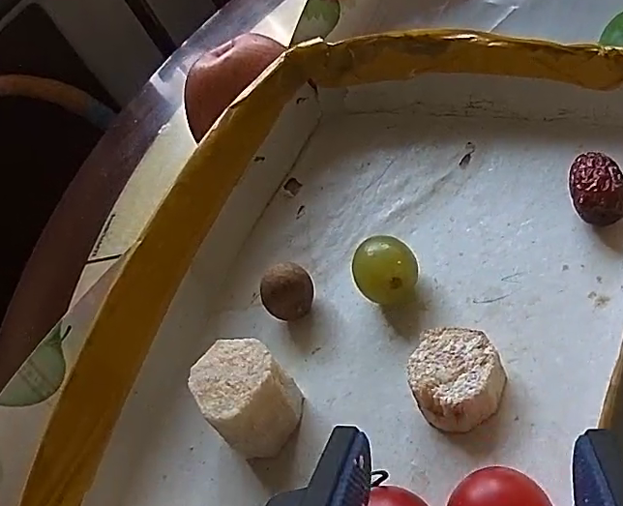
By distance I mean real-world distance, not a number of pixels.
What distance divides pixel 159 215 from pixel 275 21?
1.108 feet

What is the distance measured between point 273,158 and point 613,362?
0.607 ft

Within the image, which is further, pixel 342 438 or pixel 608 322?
pixel 608 322

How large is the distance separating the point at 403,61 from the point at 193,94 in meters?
0.11

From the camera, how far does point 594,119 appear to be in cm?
22.1

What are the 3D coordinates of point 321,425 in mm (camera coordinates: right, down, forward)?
(2, 61, 208)

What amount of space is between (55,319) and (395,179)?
0.966ft

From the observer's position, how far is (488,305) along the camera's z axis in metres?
0.20

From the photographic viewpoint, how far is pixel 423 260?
8.98 inches

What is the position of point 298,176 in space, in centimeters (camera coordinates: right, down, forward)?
(-0.7, -3.7, 29.1)

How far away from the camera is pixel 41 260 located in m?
0.49

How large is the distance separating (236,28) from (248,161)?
33.6cm

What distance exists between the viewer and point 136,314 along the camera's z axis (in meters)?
0.24

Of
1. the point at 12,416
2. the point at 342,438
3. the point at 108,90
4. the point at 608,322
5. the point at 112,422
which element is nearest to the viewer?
the point at 342,438

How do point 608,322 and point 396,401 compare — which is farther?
point 396,401

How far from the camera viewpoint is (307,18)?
345mm

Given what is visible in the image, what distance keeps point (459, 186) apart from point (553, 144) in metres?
0.04

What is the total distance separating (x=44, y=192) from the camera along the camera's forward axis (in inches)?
50.27

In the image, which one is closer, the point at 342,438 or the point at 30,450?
the point at 342,438

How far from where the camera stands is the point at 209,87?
11.52 inches

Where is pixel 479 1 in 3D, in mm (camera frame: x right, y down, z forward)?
(85, -140, 297)

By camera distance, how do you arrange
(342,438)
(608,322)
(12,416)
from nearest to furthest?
(342,438)
(608,322)
(12,416)

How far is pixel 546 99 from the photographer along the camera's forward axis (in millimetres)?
231
